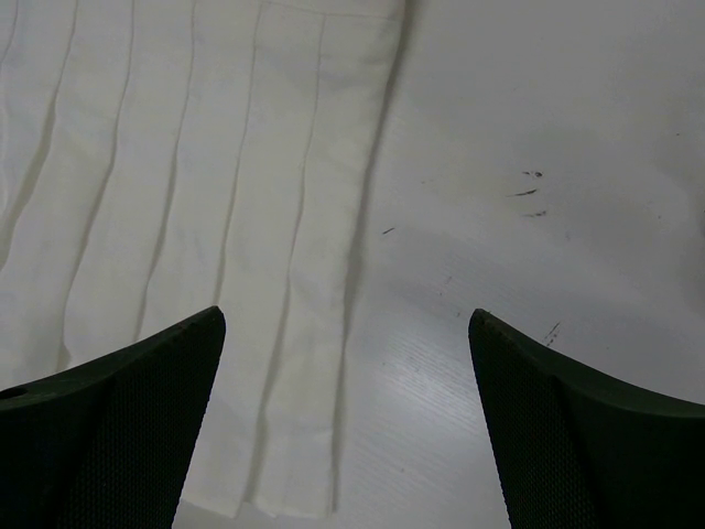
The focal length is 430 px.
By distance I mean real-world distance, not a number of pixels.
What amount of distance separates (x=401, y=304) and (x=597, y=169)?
0.133m

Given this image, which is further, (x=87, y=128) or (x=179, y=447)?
(x=87, y=128)

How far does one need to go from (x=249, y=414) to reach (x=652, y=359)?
0.857 ft

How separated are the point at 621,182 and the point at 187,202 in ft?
0.824

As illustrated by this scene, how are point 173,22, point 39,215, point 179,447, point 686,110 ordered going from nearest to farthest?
point 179,447 < point 686,110 < point 173,22 < point 39,215

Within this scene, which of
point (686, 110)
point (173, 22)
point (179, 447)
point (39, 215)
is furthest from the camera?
point (39, 215)

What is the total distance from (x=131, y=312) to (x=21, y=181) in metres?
0.107

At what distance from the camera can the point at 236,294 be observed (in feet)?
0.919

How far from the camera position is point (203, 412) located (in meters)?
0.131

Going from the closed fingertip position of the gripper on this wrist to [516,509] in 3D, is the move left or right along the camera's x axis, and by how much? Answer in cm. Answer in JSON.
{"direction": "right", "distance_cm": 4.3}

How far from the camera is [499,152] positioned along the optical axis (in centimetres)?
23.6

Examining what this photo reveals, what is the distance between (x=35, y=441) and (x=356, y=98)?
0.707 feet

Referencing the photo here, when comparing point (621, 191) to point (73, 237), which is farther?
point (73, 237)

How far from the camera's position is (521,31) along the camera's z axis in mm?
220

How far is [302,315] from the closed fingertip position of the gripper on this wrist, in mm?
134

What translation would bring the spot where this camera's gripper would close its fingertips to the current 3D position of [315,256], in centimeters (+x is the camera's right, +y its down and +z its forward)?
(-2.3, -2.2, 11.7)

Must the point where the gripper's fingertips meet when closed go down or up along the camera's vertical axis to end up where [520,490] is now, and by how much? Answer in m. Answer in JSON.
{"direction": "down", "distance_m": 0.034}

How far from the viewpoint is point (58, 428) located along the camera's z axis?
0.226ft

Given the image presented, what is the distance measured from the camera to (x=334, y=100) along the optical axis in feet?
0.791

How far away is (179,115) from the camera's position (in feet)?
0.834

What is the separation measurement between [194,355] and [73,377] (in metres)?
0.038

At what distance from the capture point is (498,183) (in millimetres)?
240

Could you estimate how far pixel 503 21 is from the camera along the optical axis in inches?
8.64

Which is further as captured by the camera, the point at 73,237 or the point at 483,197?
the point at 73,237

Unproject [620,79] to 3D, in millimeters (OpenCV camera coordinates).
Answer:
(132, -93, 219)

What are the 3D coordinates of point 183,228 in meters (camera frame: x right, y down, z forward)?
(-0.113, -0.021, 0.272)

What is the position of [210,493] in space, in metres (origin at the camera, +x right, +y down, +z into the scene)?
(-0.115, 0.177, 0.326)
